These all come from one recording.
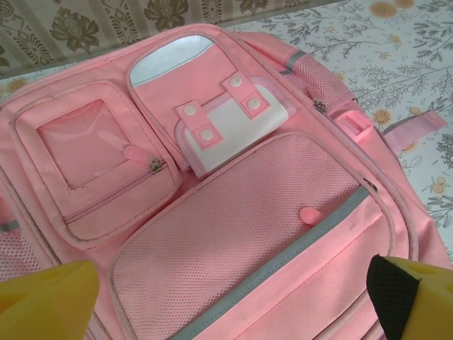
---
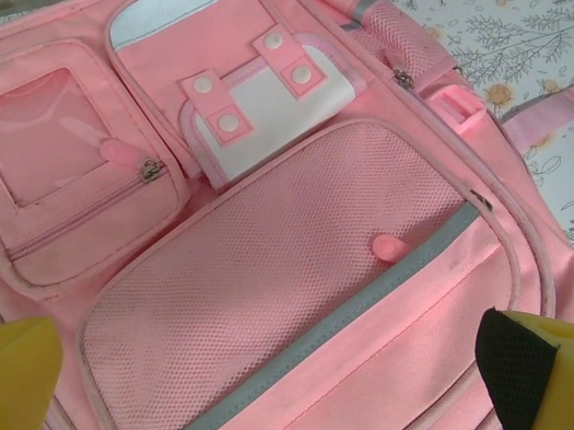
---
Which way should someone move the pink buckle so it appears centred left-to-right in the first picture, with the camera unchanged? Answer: left
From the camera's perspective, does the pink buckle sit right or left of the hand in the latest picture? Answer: right
